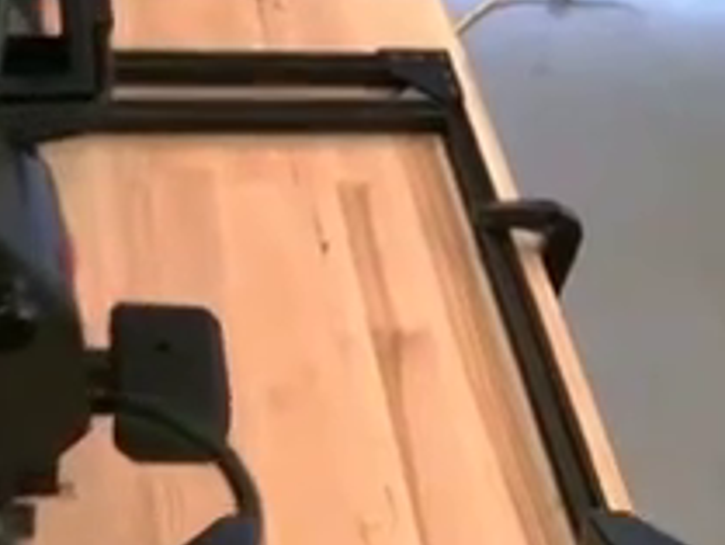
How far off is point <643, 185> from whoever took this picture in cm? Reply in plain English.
232 cm from the camera.
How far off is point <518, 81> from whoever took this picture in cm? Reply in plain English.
248 cm from the camera.
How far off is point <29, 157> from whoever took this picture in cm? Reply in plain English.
27 cm from the camera.
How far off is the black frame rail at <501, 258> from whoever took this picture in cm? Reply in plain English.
82 cm from the camera.
